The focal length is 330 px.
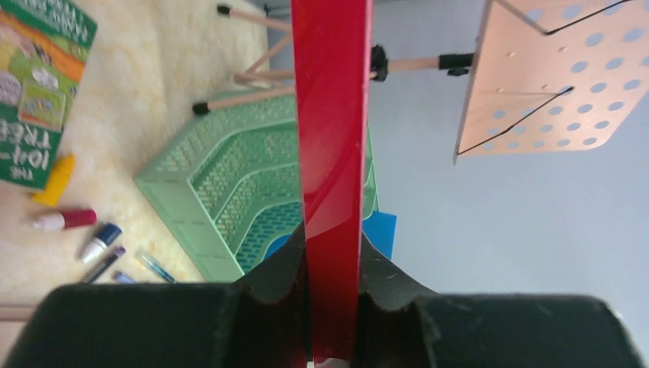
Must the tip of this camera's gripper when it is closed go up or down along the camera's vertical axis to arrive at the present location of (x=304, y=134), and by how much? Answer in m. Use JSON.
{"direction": "up", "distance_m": 0.029}

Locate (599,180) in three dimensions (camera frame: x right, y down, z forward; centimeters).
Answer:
(60.8, -0.8, 73.8)

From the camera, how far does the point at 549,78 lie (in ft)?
1.58

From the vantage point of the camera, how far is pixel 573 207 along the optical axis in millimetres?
763

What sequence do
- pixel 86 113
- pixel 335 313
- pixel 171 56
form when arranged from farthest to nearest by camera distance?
pixel 171 56 > pixel 86 113 > pixel 335 313

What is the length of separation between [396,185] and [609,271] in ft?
1.75

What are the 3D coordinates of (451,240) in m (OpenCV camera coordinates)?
(0.313, 0.145, 0.854)

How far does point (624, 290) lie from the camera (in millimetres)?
772

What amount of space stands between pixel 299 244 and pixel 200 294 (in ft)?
0.25

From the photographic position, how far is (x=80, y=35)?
1.160 ft

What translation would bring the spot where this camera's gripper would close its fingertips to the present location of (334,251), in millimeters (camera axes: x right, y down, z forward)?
(1, -3, -70)

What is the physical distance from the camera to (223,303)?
1.33 inches

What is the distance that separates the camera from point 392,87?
0.82 m

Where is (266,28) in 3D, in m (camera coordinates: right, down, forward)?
(-0.153, -0.376, 0.798)

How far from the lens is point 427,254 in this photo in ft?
2.89

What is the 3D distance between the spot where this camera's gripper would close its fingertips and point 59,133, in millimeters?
342

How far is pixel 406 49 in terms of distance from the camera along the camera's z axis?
79.6cm

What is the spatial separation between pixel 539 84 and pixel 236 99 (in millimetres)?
475

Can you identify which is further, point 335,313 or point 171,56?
point 171,56

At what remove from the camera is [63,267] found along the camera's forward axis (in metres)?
0.36

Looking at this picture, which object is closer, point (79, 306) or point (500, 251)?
point (79, 306)

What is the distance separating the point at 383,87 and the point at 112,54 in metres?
0.58

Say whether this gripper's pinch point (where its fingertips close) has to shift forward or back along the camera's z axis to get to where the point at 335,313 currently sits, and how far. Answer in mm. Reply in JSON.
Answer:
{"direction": "back", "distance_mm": 60}

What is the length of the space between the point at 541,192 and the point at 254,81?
2.275ft

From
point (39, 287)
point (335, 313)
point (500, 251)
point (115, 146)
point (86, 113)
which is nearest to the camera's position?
point (335, 313)

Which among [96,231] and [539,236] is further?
[539,236]

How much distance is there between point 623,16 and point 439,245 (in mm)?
595
